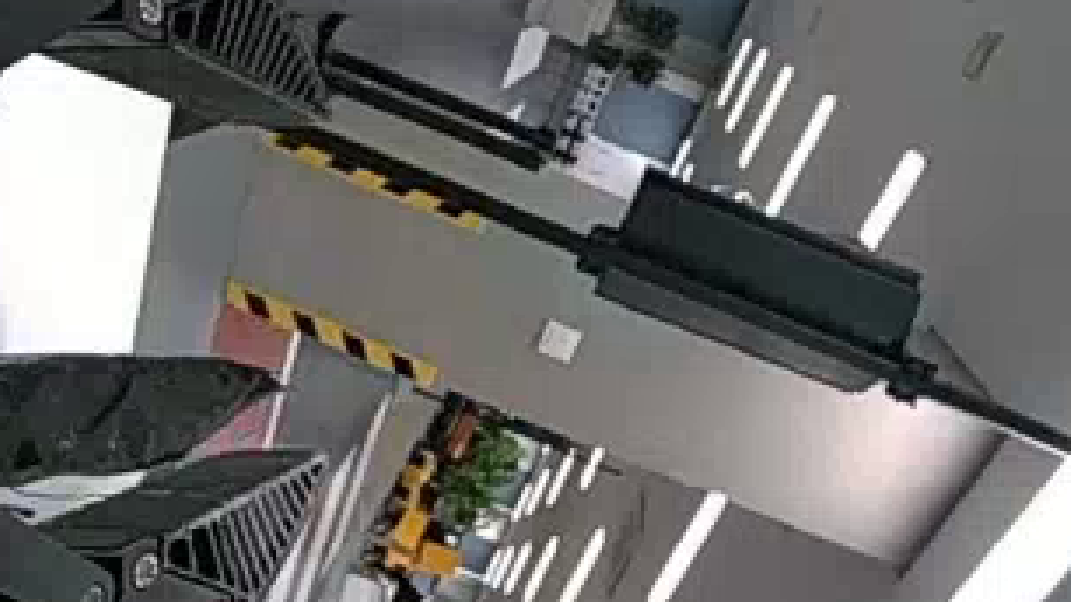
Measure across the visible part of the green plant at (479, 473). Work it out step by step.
True span ≈ 141.7 cm
Edges: (445, 517), (510, 435)
Apparent span = √((510 - 445)² + (517 - 435)²) = 105 px
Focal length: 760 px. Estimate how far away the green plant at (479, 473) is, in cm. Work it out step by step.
Distance from the camera = focal length · true span / apparent span = 760 · 141.7 / 105 = 1025.6 cm
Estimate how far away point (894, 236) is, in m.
4.10
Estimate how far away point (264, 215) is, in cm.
251.3
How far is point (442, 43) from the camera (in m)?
4.14
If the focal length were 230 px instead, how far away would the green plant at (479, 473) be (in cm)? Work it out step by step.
Distance from the camera = focal length · true span / apparent span = 230 · 141.7 / 105 = 310.4 cm
